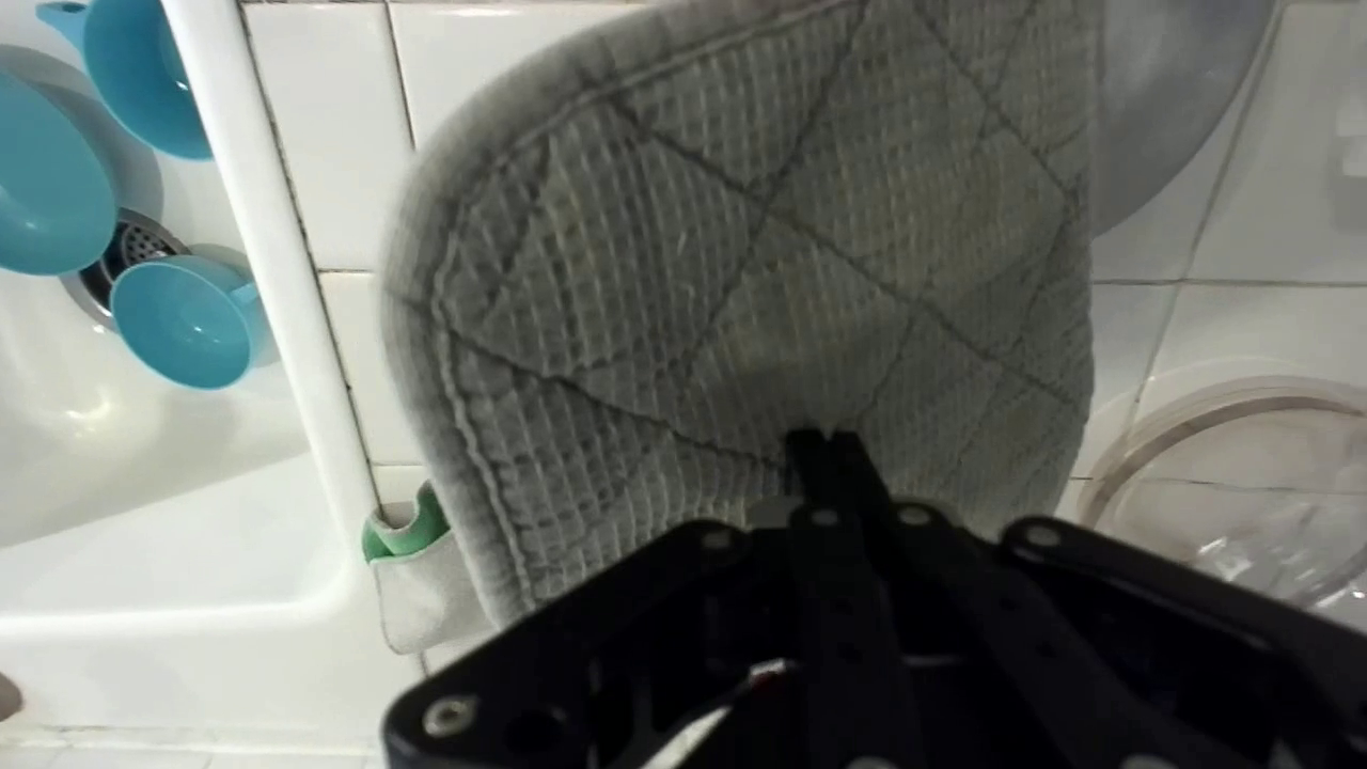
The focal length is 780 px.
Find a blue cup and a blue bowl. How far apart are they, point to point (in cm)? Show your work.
Blue cup: at (187, 311), depth ≈ 58.1 cm
Blue bowl: at (59, 209), depth ≈ 53.5 cm
Offset across the image ≈ 8.7 cm
Depth offset = 58.1 − 53.5 = 4.6 cm
Straight-line distance = √(offset across the image² + depth offset²) = √(8.7² + 4.6²) = 9.8 cm
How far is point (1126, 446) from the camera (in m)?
0.397
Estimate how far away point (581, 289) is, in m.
0.134
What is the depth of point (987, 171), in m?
0.164
